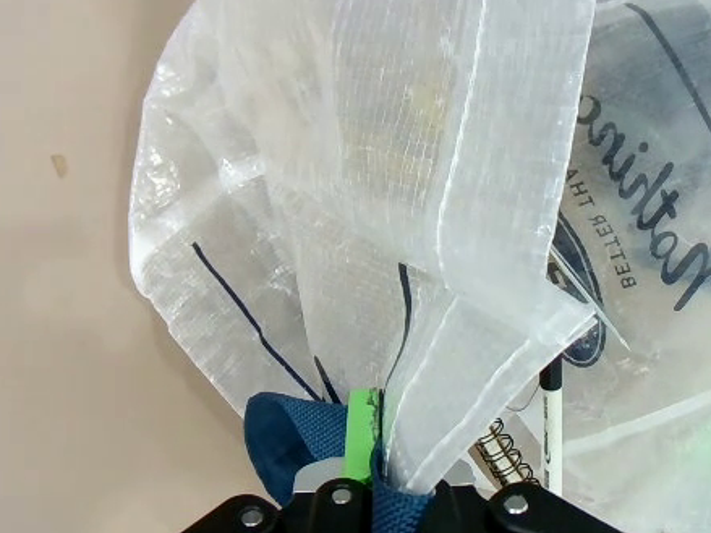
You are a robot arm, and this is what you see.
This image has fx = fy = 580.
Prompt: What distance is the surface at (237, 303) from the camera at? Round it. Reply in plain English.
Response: The depth of the surface at (237, 303) is 12 inches.

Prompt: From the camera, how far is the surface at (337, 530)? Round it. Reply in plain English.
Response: Seen from the camera, the surface at (337, 530) lies at a depth of 4 inches.

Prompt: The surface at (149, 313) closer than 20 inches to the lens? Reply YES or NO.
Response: YES

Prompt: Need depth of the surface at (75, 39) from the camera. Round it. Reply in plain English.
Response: The depth at the surface at (75, 39) is 11 inches.

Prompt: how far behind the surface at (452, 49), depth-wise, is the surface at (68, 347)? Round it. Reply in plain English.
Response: Along the optical axis, the surface at (68, 347) is offset behind the surface at (452, 49) by 7 inches.

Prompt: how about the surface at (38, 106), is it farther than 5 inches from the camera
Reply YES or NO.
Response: YES

